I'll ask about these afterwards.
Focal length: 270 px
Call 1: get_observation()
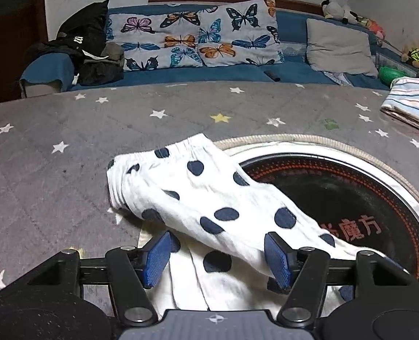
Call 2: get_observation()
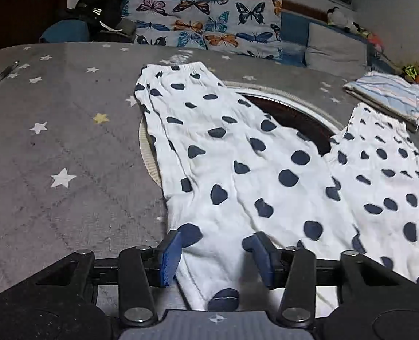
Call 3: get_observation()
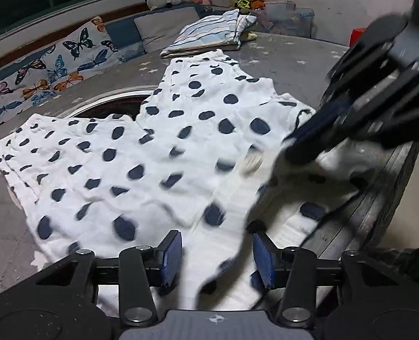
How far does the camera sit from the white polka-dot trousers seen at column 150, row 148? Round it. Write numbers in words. Twelve inches.
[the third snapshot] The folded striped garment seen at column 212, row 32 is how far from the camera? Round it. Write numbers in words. Twenty-four inches.
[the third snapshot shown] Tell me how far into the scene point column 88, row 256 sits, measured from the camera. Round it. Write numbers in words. Four inches.
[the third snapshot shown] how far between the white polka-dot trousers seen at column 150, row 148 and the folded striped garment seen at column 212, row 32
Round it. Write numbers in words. Eighteen inches.
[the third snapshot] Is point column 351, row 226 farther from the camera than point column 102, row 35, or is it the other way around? Point column 102, row 35.
